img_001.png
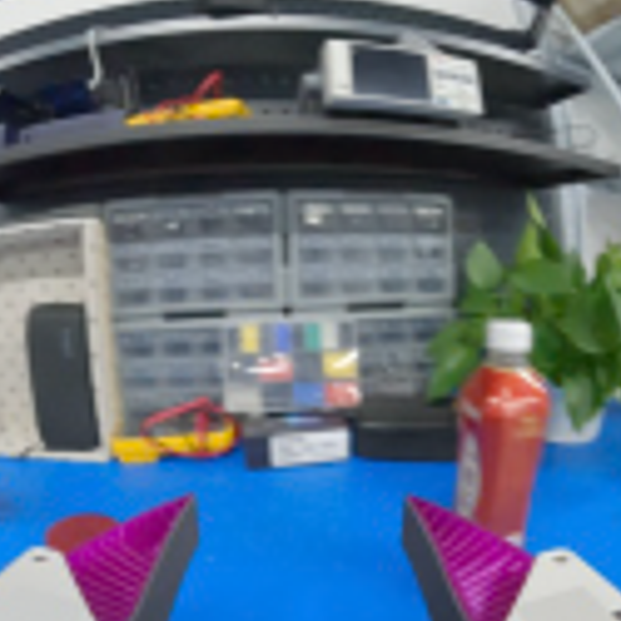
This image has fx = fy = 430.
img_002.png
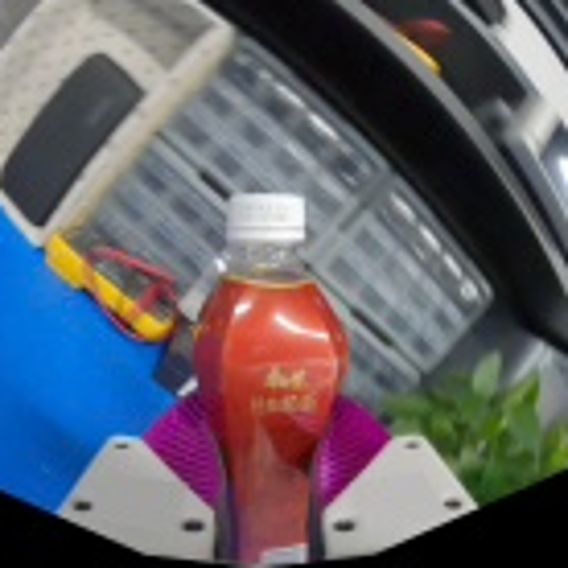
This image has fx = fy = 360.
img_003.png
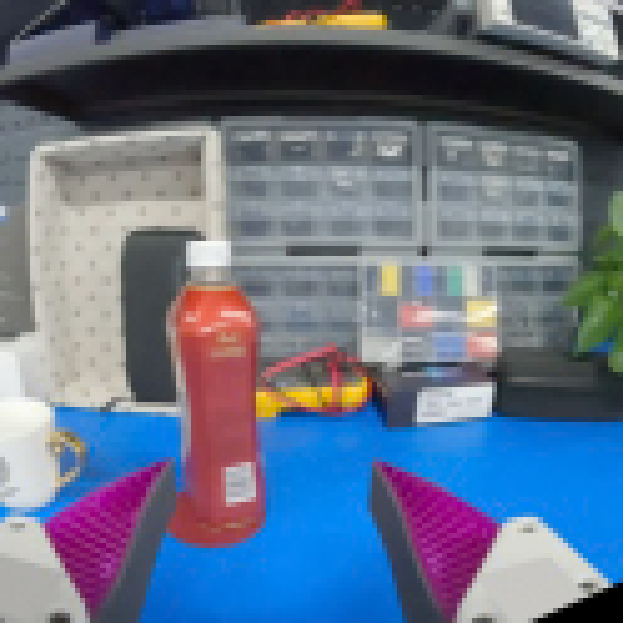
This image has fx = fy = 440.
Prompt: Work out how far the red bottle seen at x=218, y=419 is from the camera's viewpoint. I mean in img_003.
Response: ~29.7 cm

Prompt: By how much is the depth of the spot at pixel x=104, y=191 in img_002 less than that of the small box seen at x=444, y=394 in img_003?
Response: 7.3 cm

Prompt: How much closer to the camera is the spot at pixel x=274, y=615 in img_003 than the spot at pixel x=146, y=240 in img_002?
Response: 24.1 cm

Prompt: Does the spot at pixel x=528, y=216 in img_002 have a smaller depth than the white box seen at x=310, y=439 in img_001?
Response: yes

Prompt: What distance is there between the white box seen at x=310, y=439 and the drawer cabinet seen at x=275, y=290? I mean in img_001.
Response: ~23.1 cm

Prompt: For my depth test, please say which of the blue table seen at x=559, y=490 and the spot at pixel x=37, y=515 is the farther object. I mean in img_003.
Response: the blue table seen at x=559, y=490

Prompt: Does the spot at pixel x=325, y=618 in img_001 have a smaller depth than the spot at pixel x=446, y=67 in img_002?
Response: yes

